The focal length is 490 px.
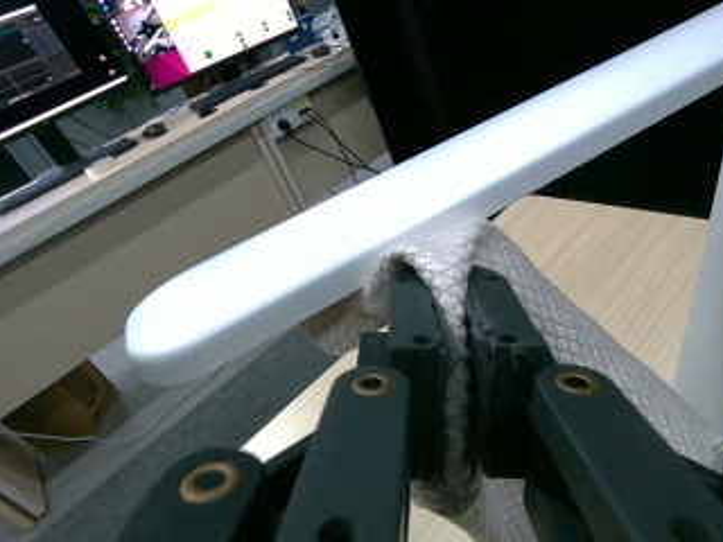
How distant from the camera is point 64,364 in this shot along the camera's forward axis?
57.00 inches

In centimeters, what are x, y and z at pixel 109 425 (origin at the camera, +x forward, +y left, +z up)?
(174.1, 85.3, -52.8)

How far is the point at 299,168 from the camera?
173.7 centimetres

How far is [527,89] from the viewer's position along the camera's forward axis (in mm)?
1321

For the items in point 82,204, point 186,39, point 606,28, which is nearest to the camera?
point 606,28

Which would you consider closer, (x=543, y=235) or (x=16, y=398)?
(x=543, y=235)

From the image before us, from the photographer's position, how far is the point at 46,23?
158.0 centimetres

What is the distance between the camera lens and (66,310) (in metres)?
1.41

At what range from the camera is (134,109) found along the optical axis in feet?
6.24

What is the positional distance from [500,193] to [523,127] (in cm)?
3.7

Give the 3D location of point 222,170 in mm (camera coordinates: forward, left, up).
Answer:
(1577, 430, 315)

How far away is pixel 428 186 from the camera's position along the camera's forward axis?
107 mm

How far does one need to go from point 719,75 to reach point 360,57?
1.44 m

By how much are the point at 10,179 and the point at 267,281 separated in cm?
351.2

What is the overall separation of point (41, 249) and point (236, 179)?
1.842 ft

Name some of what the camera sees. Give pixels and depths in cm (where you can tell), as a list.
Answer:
- light bar (468, 193): 10.2 cm
- cloth (556, 328)

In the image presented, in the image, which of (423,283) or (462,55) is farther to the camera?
(462,55)

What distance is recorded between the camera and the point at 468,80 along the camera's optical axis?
4.744ft
